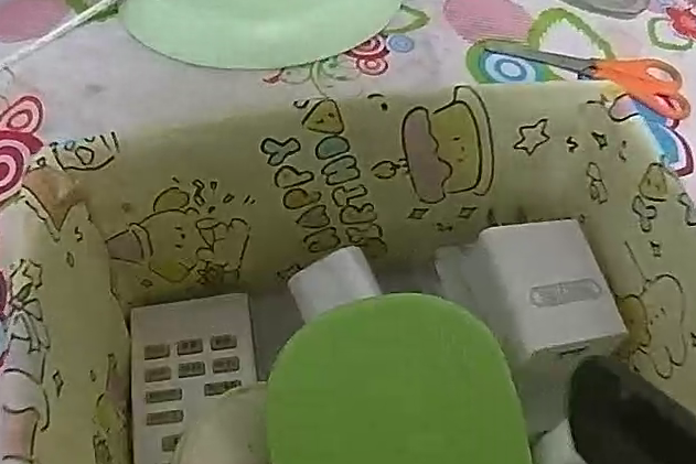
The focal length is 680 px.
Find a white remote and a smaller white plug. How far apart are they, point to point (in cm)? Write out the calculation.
White remote: at (189, 363), depth ≈ 23.1 cm
Smaller white plug: at (332, 279), depth ≈ 21.5 cm
Offset across the image ≈ 5.5 cm
Depth offset = 23.1 − 21.5 = 1.6 cm
Straight-line distance = √(offset across the image² + depth offset²) = √(5.5² + 1.6²) = 5.7 cm
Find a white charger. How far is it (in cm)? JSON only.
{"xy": [547, 286], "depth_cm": 19.8}
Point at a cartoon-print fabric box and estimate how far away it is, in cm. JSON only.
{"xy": [360, 151], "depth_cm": 20.8}
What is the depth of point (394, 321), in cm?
19.4
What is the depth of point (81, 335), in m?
0.195
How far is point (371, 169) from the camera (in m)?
0.214
